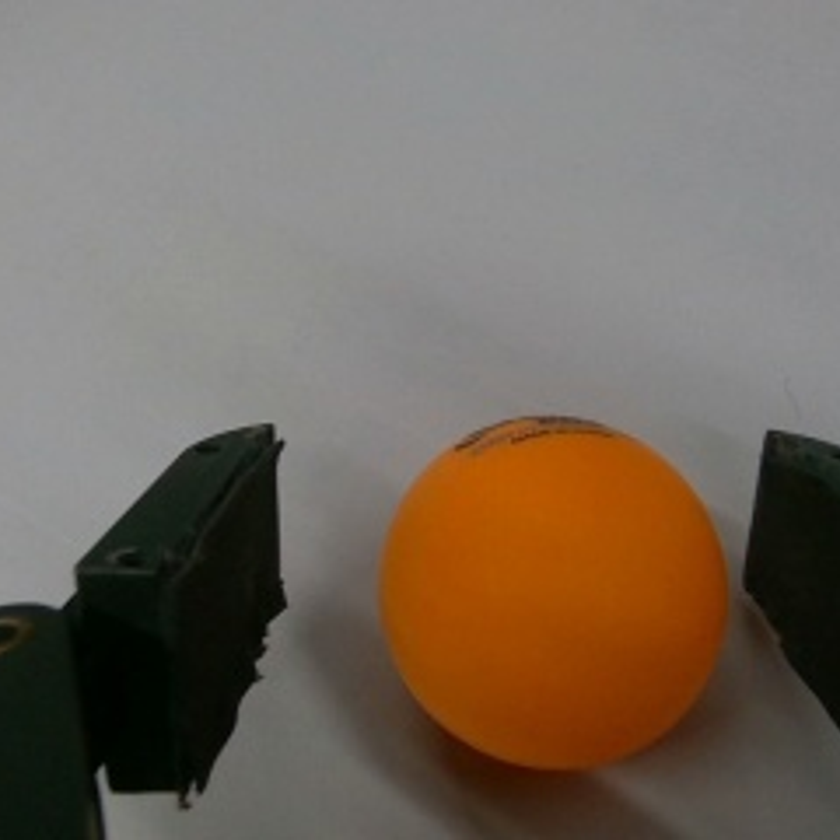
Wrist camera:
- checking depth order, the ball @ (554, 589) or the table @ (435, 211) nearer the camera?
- The ball.
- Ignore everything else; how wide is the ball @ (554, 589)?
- 3.9 cm.
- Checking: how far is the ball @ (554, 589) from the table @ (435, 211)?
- 9.7 cm.
